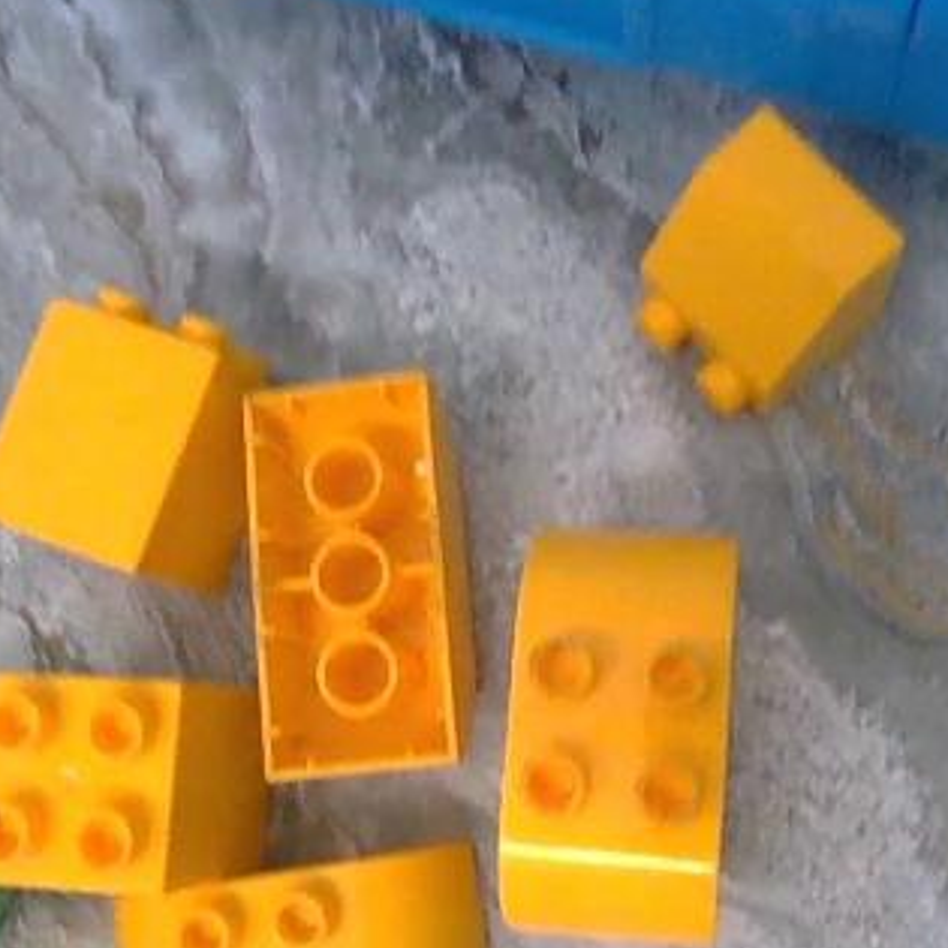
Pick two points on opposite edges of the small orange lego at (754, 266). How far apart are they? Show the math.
True size: about 3.7 cm
Edges: (683, 195), (841, 353)
Size in the image = sqrt((841 - 683)^2 + (353 - 195)^2) = 223 px
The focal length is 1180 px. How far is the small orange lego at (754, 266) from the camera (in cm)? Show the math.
Distance from the camera = focal length * true size / size in the image = 1180 * 3.7 / 223 = 19.6 cm
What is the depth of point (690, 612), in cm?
16.8
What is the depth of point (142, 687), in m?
0.175
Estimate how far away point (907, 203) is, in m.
0.211
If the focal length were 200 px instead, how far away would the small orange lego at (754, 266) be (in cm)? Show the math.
Distance from the camera = focal length * true size / size in the image = 200 * 3.7 / 223 = 3.3 cm
